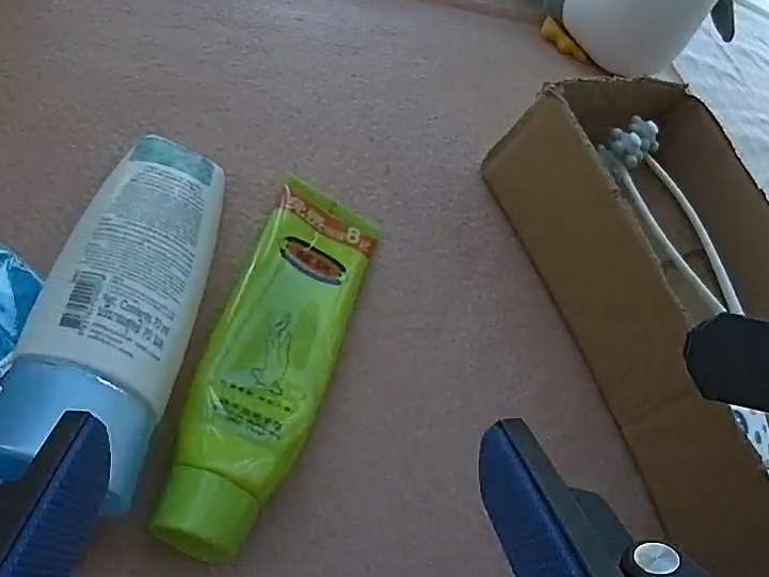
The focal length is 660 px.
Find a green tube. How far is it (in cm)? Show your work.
Location: (270, 354)
Endpoints: (204, 351), (321, 398)
Apparent size = √((321 - 204)² + (398 - 351)²) = 126 px
Physical size ≈ 4.2 cm
Depth = focal length × physical size / apparent size = 660 × 4.2 / 126 = 22.0 cm
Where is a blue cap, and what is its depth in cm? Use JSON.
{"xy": [38, 387], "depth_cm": 15.7}
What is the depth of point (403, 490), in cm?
22.2
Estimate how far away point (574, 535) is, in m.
0.078
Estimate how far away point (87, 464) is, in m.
0.103
